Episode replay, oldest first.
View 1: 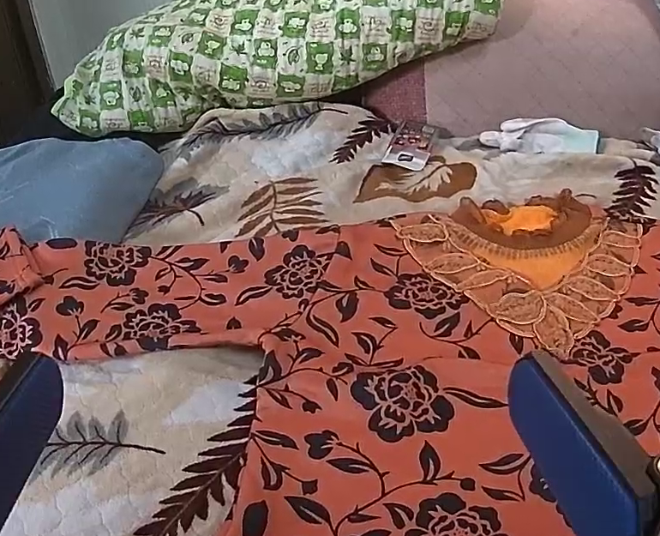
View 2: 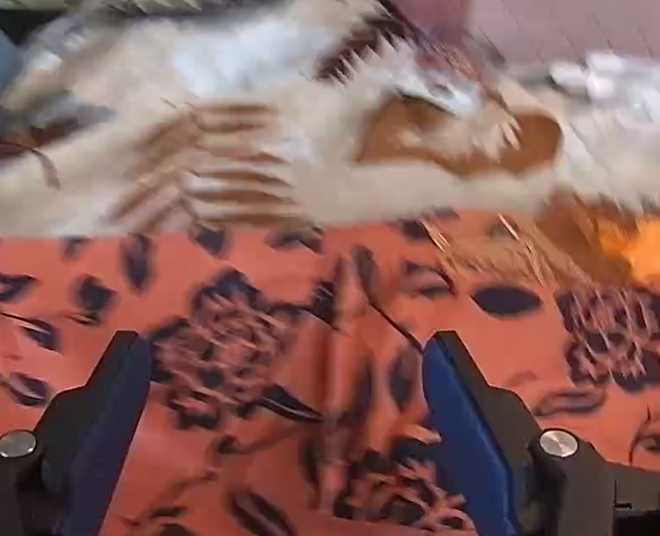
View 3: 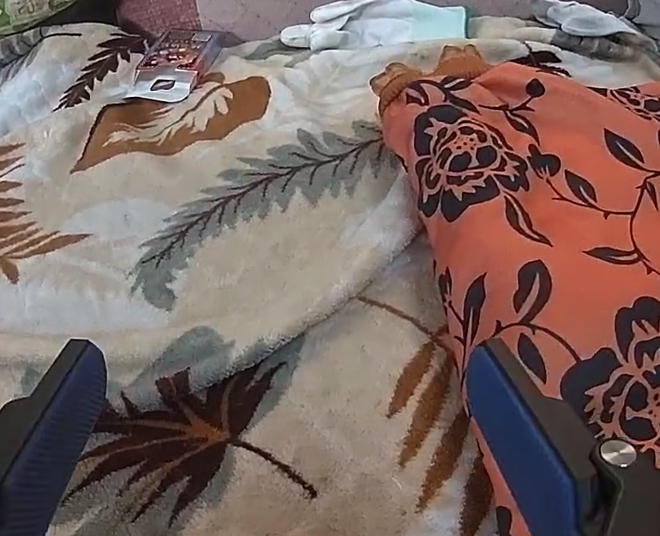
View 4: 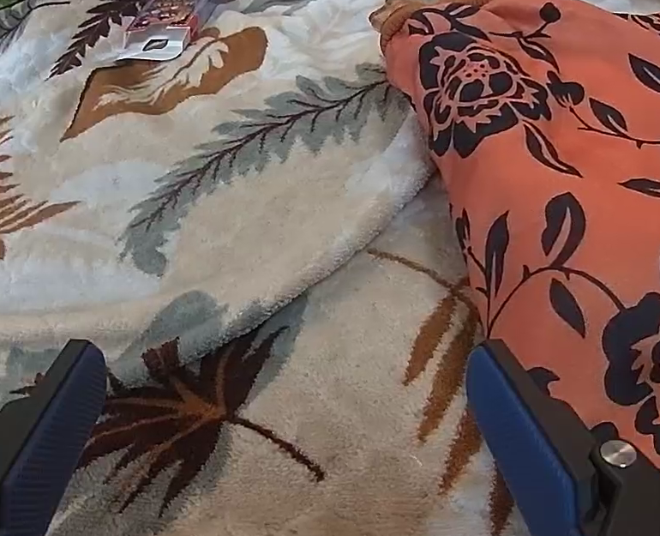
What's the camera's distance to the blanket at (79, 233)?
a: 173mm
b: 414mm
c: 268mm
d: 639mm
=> c
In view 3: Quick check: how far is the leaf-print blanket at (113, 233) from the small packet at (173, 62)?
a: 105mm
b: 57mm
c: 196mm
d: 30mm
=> c
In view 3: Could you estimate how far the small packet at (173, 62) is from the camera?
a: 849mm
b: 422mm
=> b
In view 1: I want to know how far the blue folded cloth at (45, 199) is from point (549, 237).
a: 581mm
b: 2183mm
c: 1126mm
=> a
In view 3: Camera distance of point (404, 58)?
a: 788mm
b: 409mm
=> b
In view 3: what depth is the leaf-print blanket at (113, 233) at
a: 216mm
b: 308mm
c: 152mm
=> b
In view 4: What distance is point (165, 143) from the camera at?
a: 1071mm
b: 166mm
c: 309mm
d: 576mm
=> c
